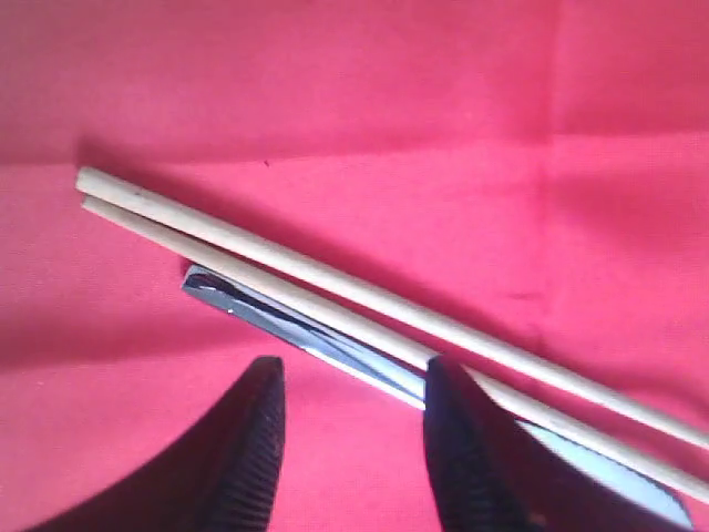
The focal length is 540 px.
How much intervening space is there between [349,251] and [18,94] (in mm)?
98

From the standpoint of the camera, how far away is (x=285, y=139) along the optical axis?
6.04 inches

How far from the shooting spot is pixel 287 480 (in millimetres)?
185

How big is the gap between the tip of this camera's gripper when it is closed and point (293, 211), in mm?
61

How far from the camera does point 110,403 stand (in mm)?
169

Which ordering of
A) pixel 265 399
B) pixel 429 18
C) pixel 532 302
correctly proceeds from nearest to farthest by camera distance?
pixel 265 399
pixel 429 18
pixel 532 302

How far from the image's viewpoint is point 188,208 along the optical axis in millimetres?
154

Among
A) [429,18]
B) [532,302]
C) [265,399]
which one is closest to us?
[265,399]

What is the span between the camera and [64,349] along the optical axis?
0.533 ft

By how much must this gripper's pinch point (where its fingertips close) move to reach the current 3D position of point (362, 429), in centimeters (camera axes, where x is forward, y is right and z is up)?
(6.2, 0.2, -2.8)

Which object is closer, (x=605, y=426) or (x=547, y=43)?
(x=547, y=43)

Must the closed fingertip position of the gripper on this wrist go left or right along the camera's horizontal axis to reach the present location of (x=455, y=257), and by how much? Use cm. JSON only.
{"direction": "right", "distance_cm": 3.1}

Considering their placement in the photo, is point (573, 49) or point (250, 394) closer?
point (250, 394)

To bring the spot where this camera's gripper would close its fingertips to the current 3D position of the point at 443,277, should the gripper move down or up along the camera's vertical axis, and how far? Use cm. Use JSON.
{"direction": "up", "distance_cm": 2.3}

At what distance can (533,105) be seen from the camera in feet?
0.52

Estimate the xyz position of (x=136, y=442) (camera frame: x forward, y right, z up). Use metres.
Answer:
(0.174, -0.068, -0.063)

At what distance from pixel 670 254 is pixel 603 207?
0.03 m

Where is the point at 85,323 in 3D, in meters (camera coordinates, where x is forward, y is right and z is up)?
(0.161, -0.078, -0.023)

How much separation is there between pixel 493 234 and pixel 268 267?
69 mm

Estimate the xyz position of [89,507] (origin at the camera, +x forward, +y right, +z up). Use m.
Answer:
(0.065, -0.031, -0.031)

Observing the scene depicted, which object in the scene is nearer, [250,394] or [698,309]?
[250,394]

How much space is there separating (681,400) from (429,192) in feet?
0.40

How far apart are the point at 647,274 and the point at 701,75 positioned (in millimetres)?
62

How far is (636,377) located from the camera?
189 millimetres

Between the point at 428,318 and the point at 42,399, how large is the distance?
4.70 inches

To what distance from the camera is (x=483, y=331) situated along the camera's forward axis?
0.18 metres

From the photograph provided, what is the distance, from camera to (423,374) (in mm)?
178
